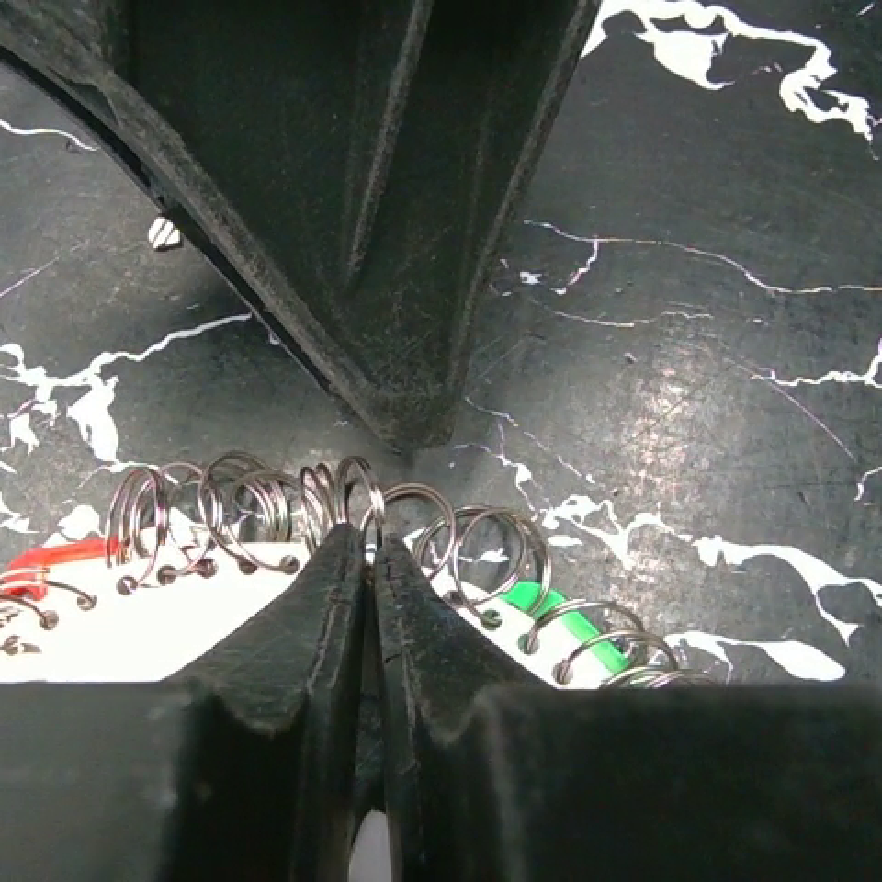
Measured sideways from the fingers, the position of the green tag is 1.2 in right.
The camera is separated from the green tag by 6.3 in.
